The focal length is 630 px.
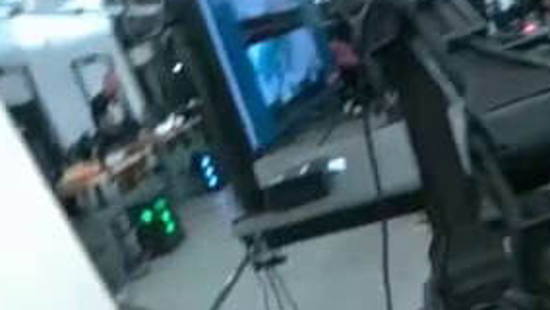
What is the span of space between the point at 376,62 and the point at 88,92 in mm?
4909

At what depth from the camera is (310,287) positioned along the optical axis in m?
3.178

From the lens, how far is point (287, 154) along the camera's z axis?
1175mm

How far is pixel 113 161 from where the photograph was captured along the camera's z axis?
529.0 centimetres

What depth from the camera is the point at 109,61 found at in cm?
527.1

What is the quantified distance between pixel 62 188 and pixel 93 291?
5043 millimetres

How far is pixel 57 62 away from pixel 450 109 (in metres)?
4.944

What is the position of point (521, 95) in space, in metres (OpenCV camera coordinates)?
(0.155, -0.037, 0.389)

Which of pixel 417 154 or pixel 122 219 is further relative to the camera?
pixel 122 219

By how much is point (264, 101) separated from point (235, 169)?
0.427ft

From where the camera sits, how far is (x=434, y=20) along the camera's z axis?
497mm

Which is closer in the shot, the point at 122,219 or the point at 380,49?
the point at 380,49

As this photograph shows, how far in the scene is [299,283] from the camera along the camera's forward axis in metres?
3.298

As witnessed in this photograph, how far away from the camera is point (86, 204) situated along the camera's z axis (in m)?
5.150

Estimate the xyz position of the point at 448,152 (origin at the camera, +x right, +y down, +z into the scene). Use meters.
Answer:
(0.174, -0.003, 0.622)

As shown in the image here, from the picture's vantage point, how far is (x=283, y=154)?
116.0 centimetres

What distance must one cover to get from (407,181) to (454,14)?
552mm

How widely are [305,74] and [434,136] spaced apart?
74.5cm

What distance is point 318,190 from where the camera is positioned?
110.4cm

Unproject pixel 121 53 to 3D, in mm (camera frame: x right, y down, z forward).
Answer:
(-1226, -802, 5297)
